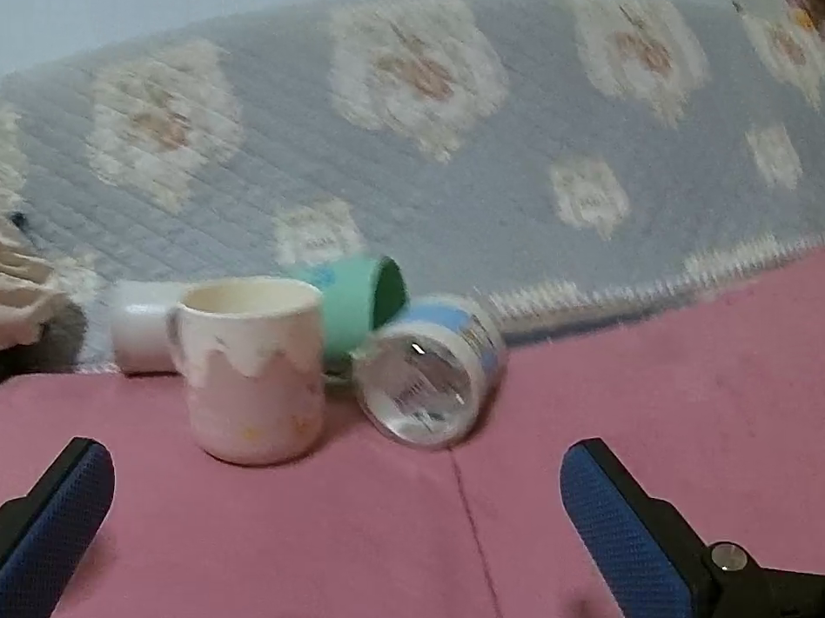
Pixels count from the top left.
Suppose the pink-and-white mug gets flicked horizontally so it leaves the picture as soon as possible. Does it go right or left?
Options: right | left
left
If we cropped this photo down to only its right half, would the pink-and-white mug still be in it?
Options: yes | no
no
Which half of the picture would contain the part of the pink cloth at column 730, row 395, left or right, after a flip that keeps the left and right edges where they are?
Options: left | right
right
